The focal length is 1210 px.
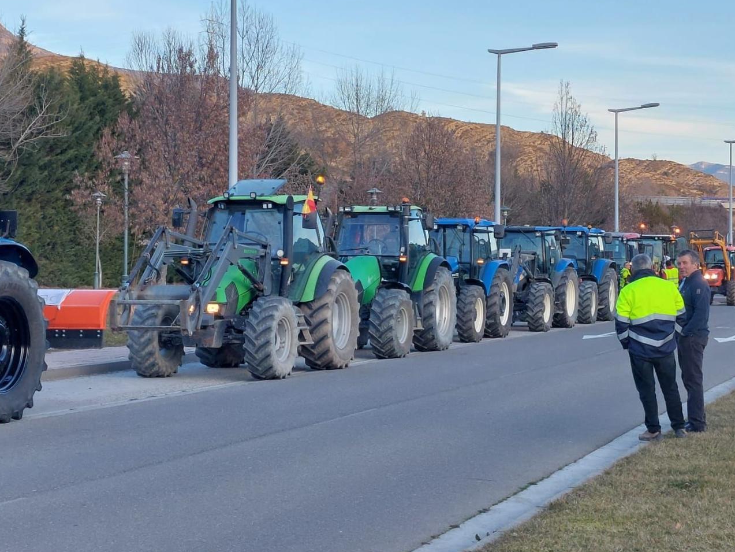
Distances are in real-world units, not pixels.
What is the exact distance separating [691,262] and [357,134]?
129ft

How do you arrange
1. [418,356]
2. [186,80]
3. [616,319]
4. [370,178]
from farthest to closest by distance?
[370,178] > [186,80] > [418,356] > [616,319]

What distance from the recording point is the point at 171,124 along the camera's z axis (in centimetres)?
3274

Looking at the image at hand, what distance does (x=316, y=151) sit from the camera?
5544 cm

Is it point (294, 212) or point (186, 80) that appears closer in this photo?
point (294, 212)

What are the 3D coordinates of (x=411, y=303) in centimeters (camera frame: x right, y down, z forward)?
(75, 47, 2042)

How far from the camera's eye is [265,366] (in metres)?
15.8

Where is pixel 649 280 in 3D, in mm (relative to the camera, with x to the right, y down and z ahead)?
(2585, 37, 11066)

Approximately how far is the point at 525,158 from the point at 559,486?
71.6 metres

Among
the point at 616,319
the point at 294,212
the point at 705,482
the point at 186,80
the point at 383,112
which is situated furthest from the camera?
the point at 383,112

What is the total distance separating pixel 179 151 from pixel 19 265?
18221mm

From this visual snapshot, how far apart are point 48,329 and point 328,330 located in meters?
3.77

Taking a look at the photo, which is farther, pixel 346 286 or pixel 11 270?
pixel 346 286

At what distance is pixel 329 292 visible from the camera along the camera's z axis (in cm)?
1714

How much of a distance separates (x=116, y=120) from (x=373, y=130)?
1147 cm

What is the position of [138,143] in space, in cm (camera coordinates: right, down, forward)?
(-678, -395, 3620)

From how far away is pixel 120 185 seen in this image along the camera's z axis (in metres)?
40.1

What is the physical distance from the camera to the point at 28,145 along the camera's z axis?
123 ft

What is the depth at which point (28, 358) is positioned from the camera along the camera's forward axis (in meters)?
12.5

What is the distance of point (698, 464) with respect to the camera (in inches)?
372

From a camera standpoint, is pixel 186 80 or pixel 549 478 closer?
pixel 549 478

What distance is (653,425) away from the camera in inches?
438

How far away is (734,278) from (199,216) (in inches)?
1078
